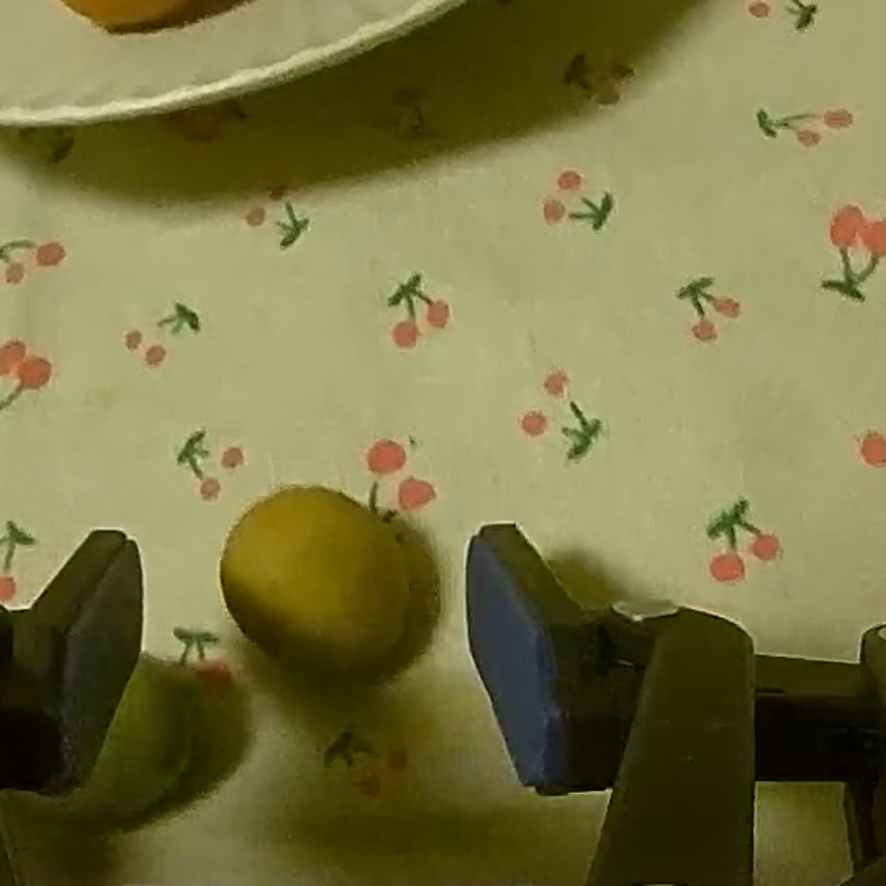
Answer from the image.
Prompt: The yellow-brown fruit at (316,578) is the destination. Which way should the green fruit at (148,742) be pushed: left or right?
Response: Right

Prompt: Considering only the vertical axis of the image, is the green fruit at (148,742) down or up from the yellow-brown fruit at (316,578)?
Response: Down

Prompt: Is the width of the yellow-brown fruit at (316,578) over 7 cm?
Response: No

